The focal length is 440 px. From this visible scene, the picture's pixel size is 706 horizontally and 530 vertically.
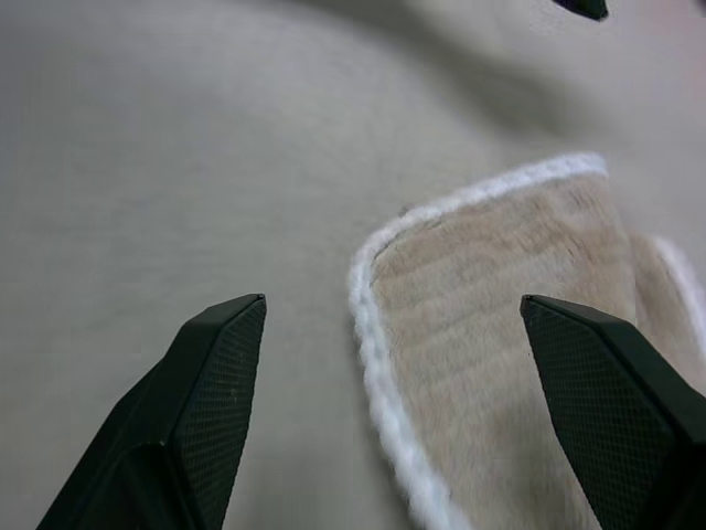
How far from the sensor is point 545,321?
94 millimetres

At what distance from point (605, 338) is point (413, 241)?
111 mm

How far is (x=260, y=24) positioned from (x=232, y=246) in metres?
0.140

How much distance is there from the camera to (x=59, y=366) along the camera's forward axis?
0.117m

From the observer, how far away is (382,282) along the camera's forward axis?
0.165m

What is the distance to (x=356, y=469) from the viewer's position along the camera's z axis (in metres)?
0.126

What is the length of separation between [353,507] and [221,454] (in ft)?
0.210

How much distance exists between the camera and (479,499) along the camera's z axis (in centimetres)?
12.1

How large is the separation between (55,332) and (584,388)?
0.131m

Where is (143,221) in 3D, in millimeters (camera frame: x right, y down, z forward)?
(-70, -15, 150)

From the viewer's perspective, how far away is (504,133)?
255 mm

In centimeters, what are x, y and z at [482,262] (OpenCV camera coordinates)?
(5.5, -0.1, 17.7)

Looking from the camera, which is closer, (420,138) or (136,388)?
(136,388)

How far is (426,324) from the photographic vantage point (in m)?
0.156

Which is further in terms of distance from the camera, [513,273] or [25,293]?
[513,273]

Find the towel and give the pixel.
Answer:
[507, 320]

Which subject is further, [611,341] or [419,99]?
[419,99]

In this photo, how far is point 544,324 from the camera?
94 millimetres
